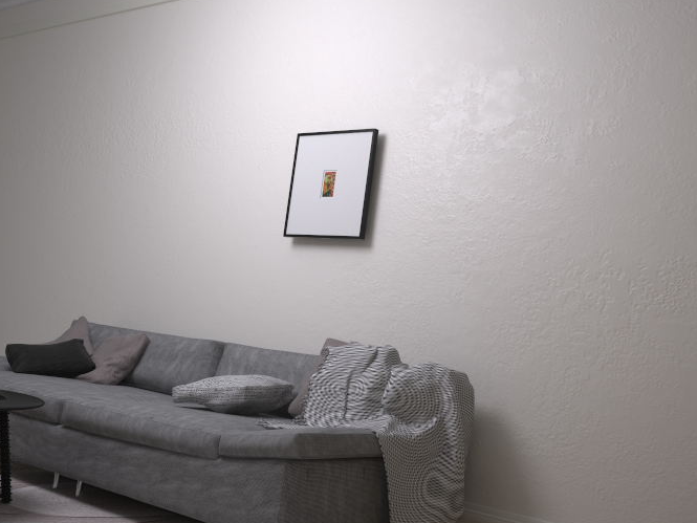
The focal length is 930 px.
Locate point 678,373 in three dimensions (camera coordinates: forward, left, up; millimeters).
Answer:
(3531, -1291, -441)

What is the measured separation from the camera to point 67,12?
7203 mm

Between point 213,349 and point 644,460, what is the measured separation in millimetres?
2329

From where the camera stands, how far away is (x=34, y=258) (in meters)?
6.99

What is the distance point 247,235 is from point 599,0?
2408mm

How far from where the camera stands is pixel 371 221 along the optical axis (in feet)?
15.7

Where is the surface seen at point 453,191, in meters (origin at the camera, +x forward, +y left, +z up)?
(4.44, -0.50, 0.34)

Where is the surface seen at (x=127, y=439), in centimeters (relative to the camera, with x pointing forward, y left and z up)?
(394, 90, -73)

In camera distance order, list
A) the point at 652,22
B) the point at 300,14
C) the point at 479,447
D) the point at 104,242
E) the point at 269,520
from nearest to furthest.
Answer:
the point at 269,520 → the point at 652,22 → the point at 479,447 → the point at 300,14 → the point at 104,242

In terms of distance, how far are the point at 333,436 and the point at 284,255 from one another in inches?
75.4

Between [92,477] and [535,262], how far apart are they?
2.10 meters

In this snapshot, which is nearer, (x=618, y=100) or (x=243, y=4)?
(x=618, y=100)

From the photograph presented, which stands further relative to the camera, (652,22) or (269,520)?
(652,22)

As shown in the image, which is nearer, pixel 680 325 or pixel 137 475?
pixel 680 325

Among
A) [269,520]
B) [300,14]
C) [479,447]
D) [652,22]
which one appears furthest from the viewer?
[300,14]

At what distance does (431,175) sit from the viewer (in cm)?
454

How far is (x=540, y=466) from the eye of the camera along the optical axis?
3.90m

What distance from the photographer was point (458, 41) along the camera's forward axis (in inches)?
179

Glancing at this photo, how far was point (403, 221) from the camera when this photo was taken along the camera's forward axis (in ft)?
15.2

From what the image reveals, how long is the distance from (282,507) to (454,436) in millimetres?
864

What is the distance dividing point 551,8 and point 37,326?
438 cm

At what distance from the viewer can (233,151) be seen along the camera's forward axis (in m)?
5.62

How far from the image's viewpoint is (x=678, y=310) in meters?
3.57
